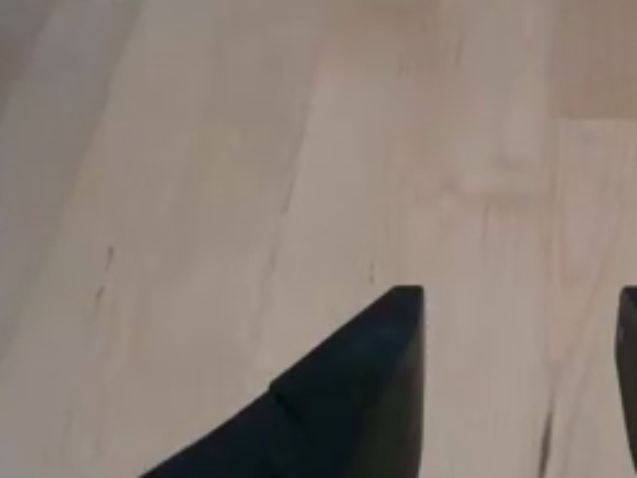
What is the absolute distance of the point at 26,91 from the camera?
384mm

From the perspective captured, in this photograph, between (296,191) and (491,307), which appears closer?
(491,307)

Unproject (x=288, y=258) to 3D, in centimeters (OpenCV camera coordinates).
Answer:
(-0.9, 0.7, 30.6)

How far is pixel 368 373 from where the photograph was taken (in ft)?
0.261

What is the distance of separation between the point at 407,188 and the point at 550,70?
76 mm

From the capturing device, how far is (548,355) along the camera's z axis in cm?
26.3

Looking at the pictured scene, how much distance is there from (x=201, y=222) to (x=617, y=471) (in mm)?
173

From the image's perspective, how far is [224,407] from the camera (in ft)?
0.935

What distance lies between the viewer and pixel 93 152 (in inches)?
14.04

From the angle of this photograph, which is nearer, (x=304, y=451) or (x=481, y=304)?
(x=304, y=451)

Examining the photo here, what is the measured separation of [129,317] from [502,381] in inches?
5.32

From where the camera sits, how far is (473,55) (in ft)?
1.080

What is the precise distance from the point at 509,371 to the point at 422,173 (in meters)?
0.084

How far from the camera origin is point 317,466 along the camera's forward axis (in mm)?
63

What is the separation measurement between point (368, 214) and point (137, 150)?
0.106m

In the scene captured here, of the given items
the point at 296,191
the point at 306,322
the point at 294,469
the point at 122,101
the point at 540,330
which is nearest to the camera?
the point at 294,469

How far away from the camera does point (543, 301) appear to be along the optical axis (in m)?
0.272

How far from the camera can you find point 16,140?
0.371m

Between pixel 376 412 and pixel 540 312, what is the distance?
0.209 meters

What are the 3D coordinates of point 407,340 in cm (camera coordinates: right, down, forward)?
(1.0, 1.1, 8.8)

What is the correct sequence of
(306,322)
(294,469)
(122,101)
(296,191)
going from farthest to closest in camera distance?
(122,101) → (296,191) → (306,322) → (294,469)

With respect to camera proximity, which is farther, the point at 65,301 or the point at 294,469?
the point at 65,301

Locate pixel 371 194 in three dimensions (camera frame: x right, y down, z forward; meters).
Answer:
(0.020, -0.017, 0.310)
